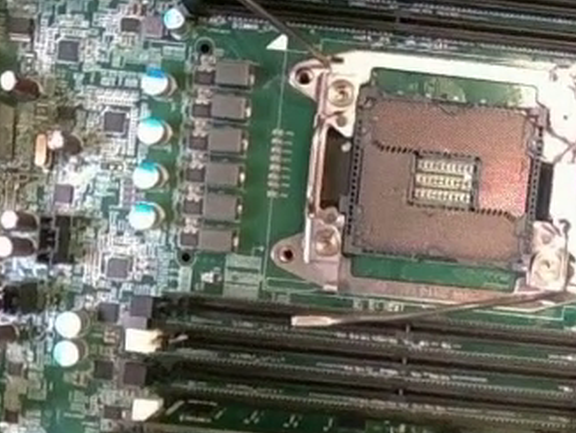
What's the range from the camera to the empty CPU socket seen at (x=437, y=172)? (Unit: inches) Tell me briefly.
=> Roughly 8.6 in.
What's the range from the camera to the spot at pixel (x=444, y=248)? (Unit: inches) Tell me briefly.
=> Roughly 8.5 in.
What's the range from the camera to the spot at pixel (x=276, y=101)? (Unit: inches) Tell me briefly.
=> Roughly 8.9 in.
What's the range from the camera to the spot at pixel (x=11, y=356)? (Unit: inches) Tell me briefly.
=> Roughly 9.2 in.
